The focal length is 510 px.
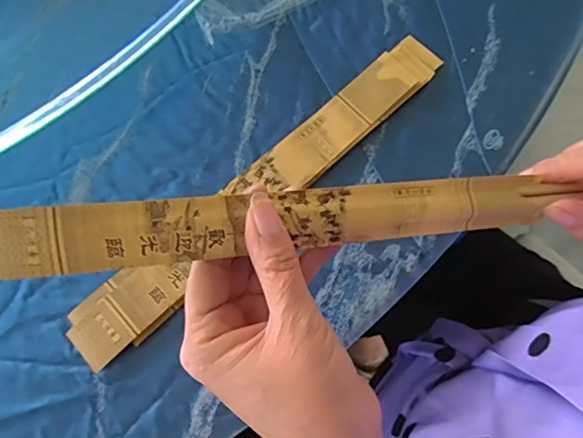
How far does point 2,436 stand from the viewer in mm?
287

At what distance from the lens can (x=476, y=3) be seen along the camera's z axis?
0.36m

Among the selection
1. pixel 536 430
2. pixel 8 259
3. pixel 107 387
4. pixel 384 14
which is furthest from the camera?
pixel 384 14

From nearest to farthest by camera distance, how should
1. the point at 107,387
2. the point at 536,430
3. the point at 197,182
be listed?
the point at 536,430 < the point at 107,387 < the point at 197,182

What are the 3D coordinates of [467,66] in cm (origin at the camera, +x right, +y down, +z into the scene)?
(11.8, -10.2, 34.5)

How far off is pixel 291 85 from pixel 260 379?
0.21m

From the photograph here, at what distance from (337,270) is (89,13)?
247 millimetres

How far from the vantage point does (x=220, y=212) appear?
22.7 centimetres

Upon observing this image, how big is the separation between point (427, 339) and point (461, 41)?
0.780 feet

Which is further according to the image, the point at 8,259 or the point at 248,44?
the point at 248,44

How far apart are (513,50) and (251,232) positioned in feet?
0.79

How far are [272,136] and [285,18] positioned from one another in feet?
0.29

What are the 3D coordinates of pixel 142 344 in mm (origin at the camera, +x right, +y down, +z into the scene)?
(-86, 73, 296)

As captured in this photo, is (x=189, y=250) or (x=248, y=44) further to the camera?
(x=248, y=44)

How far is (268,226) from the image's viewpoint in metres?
0.22

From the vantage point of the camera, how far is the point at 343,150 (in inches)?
12.72

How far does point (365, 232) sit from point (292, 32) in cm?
18.0

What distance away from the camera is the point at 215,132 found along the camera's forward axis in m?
0.34

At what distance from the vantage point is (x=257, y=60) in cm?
35.1

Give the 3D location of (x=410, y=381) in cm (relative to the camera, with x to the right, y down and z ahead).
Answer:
(9.9, 13.4, 42.4)

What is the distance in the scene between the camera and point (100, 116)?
343 mm

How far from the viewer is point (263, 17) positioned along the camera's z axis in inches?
14.13

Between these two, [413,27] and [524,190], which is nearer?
[524,190]
